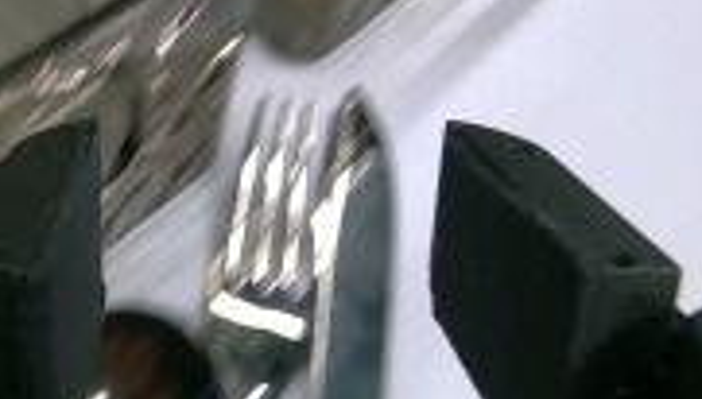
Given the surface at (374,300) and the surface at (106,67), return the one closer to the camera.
That's the surface at (106,67).
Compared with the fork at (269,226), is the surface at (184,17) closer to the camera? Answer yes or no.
Yes
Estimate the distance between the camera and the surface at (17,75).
Somewhere near 109 mm.
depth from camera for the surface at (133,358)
Roughly 151 mm.
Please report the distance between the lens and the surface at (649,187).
I'd say 229 mm.
